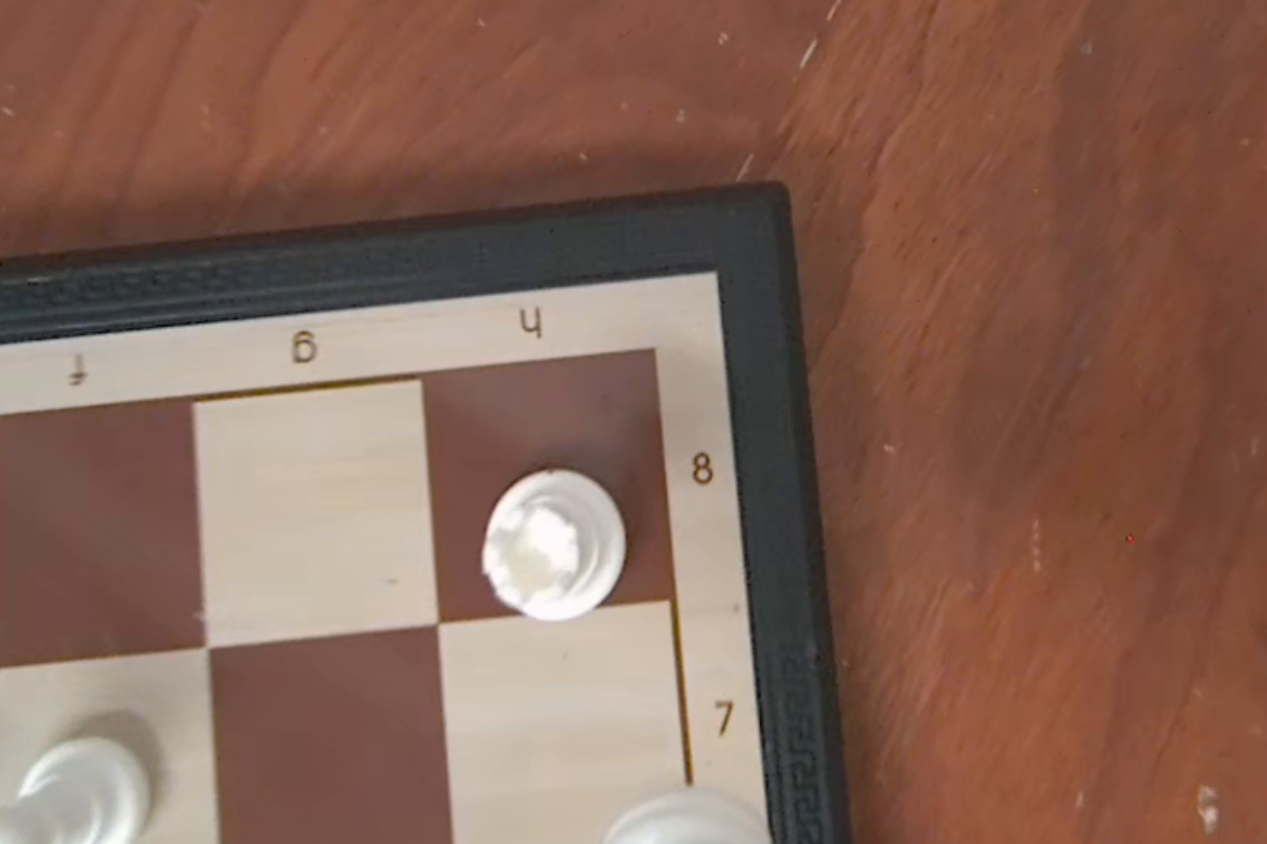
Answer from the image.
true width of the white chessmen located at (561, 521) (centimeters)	1.8
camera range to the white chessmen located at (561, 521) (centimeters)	15.0
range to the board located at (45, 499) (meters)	0.159
